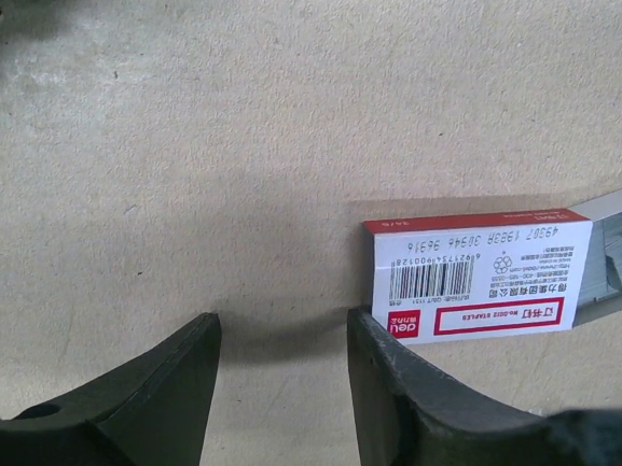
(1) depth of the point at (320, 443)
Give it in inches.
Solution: 6.7
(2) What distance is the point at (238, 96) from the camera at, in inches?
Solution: 5.1
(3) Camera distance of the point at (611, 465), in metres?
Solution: 0.031
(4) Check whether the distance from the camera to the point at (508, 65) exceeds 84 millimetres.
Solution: yes
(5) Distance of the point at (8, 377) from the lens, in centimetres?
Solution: 14.8
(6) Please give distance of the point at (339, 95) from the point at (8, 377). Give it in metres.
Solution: 0.138
